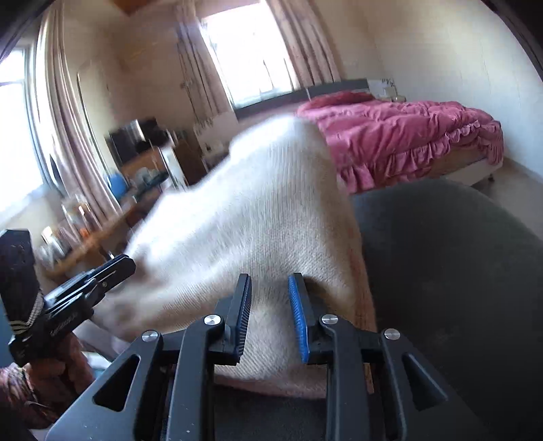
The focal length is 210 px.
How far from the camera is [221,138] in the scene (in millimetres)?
2160

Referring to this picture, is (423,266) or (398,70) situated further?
(398,70)

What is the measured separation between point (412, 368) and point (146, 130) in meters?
2.406

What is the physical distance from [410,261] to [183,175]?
1970 mm

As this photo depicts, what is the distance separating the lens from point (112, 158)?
54.46 inches

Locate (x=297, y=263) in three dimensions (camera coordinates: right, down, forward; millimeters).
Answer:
(17, 22, 118)

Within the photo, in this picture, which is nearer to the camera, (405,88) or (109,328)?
(109,328)

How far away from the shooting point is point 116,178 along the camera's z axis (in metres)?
1.241

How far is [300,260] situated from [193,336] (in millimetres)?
74

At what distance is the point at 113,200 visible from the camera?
3.213 ft

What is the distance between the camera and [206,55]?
169.3 centimetres

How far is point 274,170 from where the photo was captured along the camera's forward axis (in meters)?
0.169

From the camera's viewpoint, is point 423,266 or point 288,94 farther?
point 288,94

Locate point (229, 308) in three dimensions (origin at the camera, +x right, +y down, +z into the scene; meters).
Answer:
(-0.018, 0.038, 0.089)

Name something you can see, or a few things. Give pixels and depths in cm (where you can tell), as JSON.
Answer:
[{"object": "ruffled magenta quilt", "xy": [407, 135], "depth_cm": 56.2}, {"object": "dark rounded chair seat", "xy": [458, 271]}]

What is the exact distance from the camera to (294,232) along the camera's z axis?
131mm

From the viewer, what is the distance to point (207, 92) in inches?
75.95

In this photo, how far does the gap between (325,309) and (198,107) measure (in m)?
2.491
